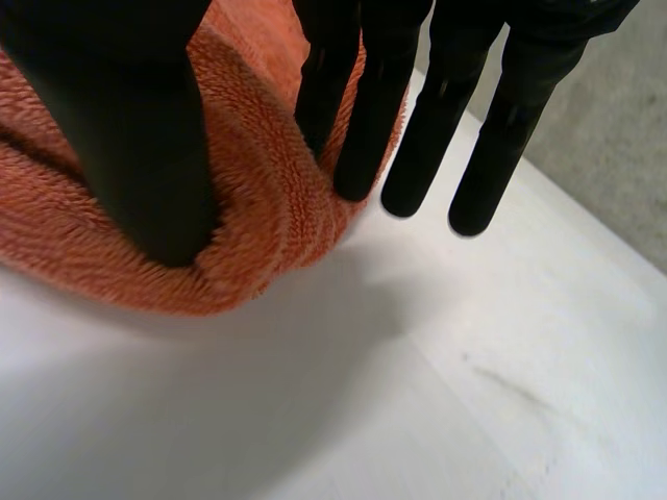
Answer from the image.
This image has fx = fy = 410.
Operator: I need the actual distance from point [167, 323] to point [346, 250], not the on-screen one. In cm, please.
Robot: 8.9
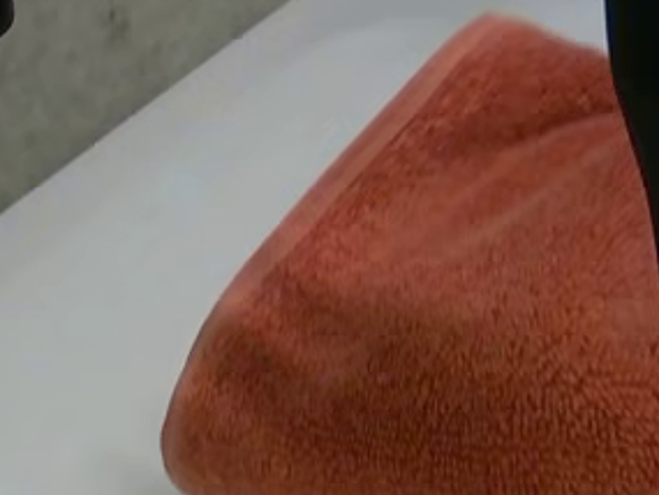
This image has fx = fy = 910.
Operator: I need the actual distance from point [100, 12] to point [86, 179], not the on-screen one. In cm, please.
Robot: 15.7
